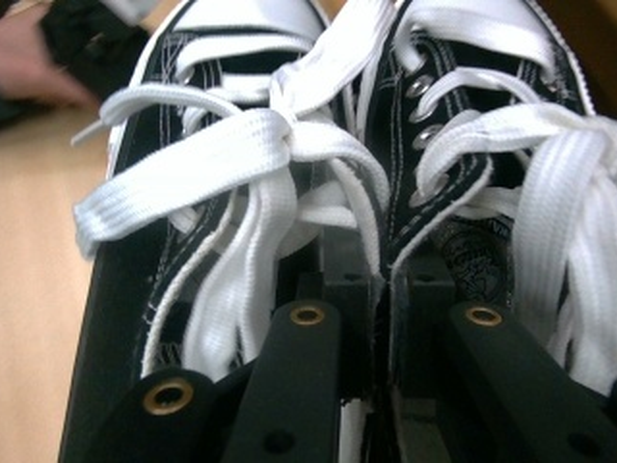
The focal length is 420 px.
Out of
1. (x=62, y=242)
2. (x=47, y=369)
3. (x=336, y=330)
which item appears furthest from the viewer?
(x=62, y=242)

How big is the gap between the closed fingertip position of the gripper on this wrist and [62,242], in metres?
0.336

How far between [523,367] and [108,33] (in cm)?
39.6

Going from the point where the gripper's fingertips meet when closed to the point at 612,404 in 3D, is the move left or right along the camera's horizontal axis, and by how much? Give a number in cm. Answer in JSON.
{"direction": "right", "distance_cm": 2.8}

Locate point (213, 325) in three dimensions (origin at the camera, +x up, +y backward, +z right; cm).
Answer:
(-2.1, -9.5, -2.1)

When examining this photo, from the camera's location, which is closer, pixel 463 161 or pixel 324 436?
pixel 324 436

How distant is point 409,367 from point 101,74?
374mm

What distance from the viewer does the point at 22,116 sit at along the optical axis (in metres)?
0.408

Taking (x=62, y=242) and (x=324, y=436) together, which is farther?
(x=62, y=242)

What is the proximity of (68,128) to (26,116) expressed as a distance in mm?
42

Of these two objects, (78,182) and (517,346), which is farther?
(78,182)

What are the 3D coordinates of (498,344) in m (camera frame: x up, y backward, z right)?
(-0.018, -0.064, 0.030)

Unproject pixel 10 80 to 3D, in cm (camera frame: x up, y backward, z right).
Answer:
(13.1, -37.2, -25.7)

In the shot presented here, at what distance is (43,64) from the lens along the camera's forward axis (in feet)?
1.193

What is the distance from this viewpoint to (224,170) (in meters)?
0.085

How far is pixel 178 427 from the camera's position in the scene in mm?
53

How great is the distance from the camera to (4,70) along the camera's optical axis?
369 mm

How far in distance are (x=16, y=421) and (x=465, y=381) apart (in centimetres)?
35.9

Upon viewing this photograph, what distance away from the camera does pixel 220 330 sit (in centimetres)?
9.5

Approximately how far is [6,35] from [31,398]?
297 mm

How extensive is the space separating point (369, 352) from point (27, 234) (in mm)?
377

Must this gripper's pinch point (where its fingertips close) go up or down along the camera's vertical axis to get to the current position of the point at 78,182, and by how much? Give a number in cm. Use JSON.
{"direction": "up", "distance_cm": 5.1}

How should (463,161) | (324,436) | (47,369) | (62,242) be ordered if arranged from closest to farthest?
1. (324,436)
2. (463,161)
3. (47,369)
4. (62,242)

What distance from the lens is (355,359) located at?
82mm

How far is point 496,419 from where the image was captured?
0.175ft

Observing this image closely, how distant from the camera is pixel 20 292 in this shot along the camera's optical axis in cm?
34.5

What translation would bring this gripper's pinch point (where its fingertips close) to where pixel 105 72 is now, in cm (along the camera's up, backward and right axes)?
(14.0, -24.7, -18.5)
